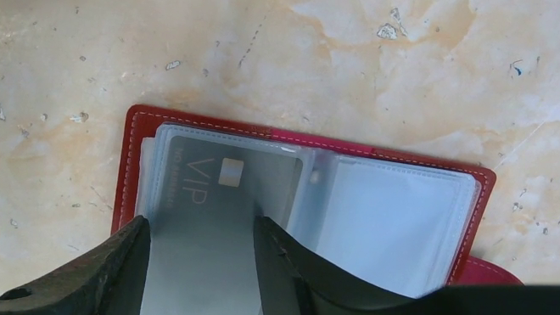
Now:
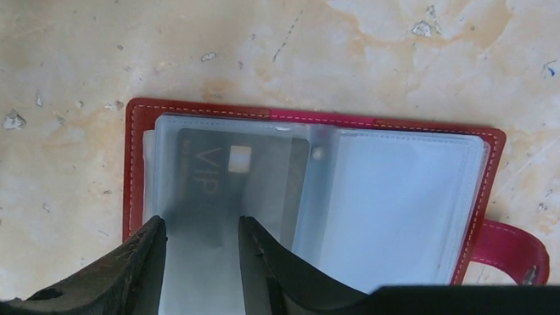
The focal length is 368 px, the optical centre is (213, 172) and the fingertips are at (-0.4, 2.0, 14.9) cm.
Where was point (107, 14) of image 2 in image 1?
[67, 25]
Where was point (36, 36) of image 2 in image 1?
out of view
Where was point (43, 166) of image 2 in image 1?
[9, 181]
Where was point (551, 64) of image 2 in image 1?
[517, 63]
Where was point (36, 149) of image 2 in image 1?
[0, 163]
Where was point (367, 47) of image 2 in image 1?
[333, 51]
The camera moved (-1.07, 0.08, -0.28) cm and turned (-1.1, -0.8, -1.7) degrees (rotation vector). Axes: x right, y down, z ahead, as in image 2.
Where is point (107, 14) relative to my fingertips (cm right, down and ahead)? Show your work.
Same point in image 1: (67, 25)
Lens distortion: small
With the camera's turn undone = (67, 25) rotated by (1.1, 0.8, 1.7) degrees = (76, 13)
Shift in x = 76 - 107 = -31 px
Pixels from centre = 76 - 213 = -137 px
Depth = (focal length * move right - pixels from centre * move ahead) / shift = (368 * (-1.07) - (-137) * (-0.28)) / (-31) = (-393.76 - 38.36) / (-31) = -432.12 / (-31) = 13.9 cm
Right of the camera = (x - centre x) * depth / focal length = (107 - 213) * 13.9 / 368 = -4.0 cm
Down from the camera = (y - centre y) * depth / focal length = (14 - 172) * 13.9 / 368 = -6.0 cm
From the fingertips = (right, down, depth) - fingertips = (-4.0, -6.0, 13.9) - (-0.4, 2.0, 14.9) = (-3.6, -8.0, -1.0) cm
Is that point where the fingertips would close? no
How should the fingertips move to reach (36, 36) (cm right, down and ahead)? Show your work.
Same point in image 1: out of view, so can't triangulate
Estimated depth: about 14.3 cm
Right of the camera = (x - centre x) * depth / focal length = (36 - 213) * 14.3 / 368 = -6.9 cm
Down from the camera = (y - centre y) * depth / focal length = (36 - 172) * 14.3 / 368 = -5.3 cm
From the fingertips = (right, down, depth) - fingertips = (-6.9, -5.3, 14.3) - (-0.4, 2.0, 14.9) = (-6.5, -7.3, -0.6) cm
Is that point where the fingertips would close? no
